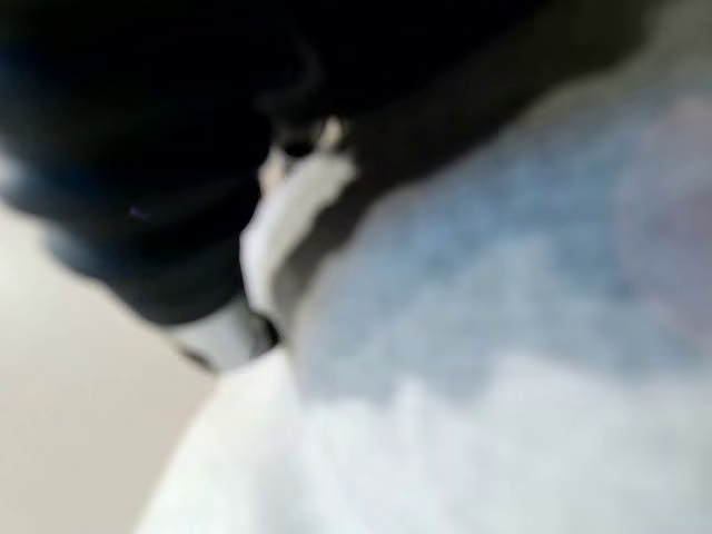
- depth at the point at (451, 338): 3.3in
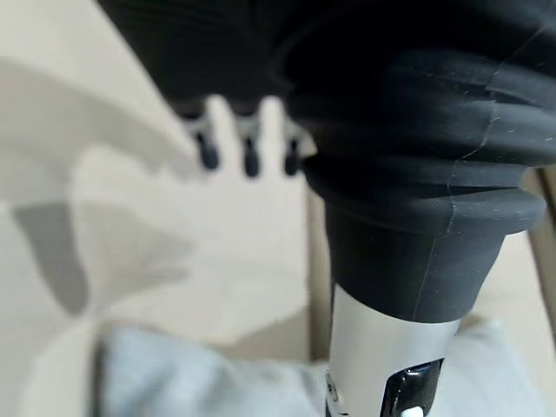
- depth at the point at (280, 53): 2.8in
